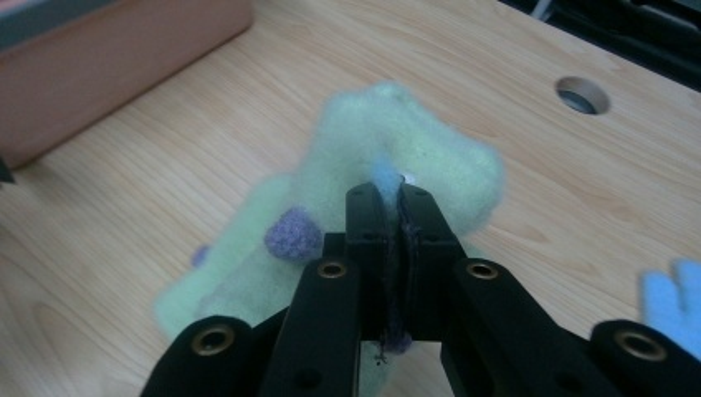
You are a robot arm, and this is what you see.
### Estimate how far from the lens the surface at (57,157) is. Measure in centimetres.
24.0 centimetres.

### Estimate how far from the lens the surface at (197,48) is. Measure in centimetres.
29.2 centimetres.

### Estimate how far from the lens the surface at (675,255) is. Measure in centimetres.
24.3 centimetres.

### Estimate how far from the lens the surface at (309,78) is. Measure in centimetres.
30.3 centimetres.

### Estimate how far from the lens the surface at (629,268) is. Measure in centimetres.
23.5 centimetres.

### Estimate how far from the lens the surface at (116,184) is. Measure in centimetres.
23.4 centimetres.

